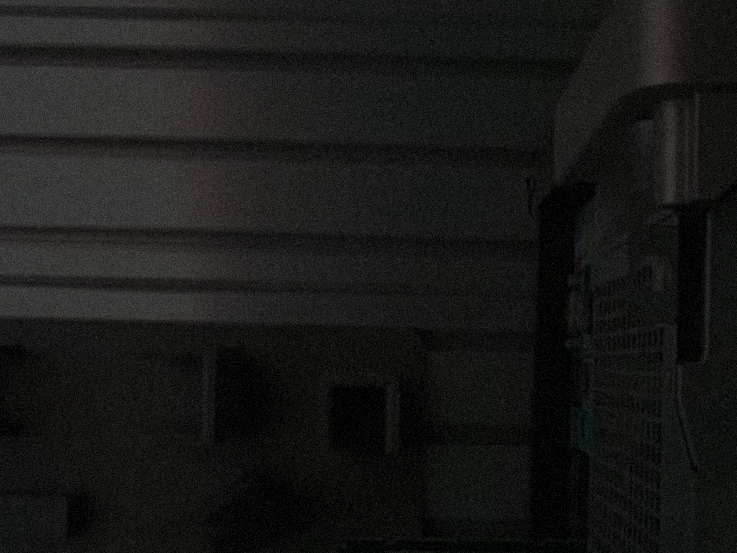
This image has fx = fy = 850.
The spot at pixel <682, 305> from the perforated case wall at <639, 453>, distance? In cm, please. Approximately 5 cm.
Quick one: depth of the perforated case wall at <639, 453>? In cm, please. Somewhere near 24 cm.
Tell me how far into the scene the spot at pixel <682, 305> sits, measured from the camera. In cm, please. That's 21 cm.
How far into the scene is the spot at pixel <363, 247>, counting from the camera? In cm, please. Roughly 37 cm from the viewpoint.
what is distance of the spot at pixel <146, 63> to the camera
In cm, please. 38 cm, roughly.
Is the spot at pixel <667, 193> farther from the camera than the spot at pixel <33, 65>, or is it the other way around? The farther one is the spot at pixel <33, 65>.
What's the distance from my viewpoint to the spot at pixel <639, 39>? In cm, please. The depth is 21 cm.
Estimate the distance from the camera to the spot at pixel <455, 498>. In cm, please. The depth is 36 cm.
